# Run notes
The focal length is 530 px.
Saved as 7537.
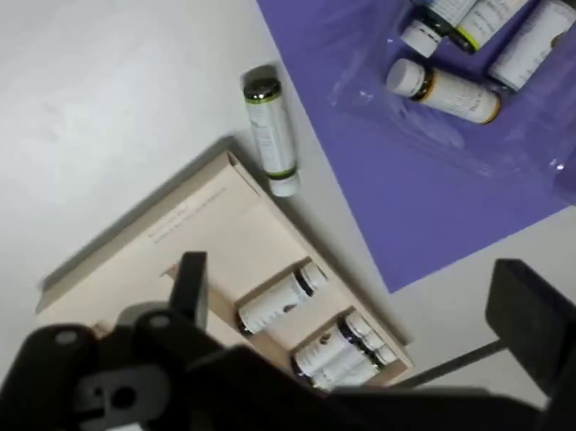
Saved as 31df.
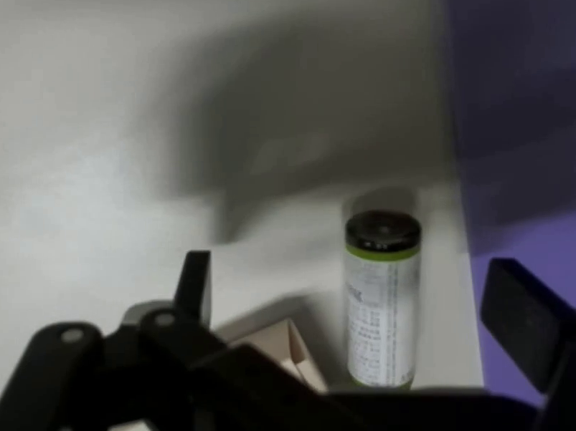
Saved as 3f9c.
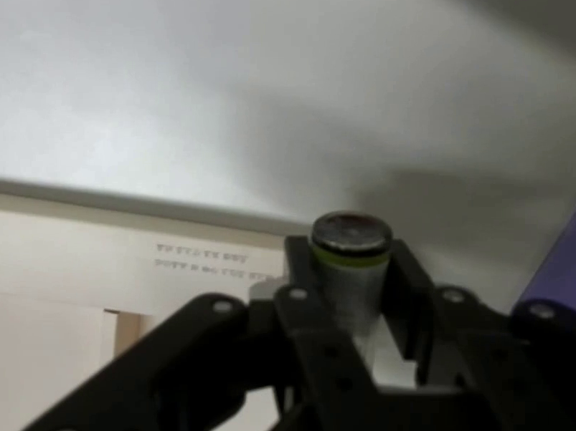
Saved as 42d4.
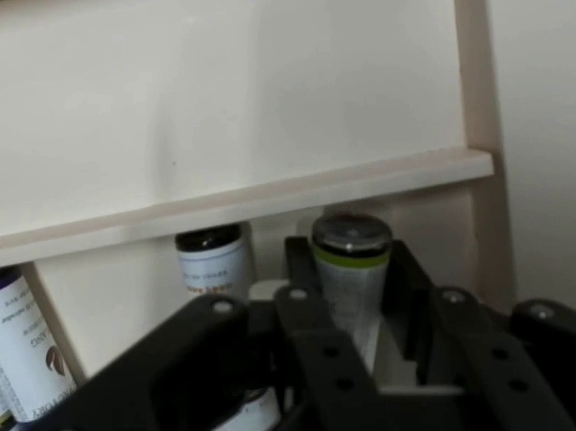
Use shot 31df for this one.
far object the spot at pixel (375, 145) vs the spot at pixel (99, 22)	the spot at pixel (375, 145)
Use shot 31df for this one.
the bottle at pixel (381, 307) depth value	17.1 centimeters
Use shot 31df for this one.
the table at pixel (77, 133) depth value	16.3 centimeters
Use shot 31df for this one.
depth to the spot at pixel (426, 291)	19.8 centimeters
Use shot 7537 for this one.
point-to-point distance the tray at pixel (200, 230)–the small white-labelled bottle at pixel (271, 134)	8.1 centimeters
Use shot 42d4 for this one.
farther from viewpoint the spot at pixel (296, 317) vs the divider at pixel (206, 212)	the divider at pixel (206, 212)
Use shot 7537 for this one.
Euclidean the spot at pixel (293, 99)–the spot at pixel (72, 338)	27.0 centimeters
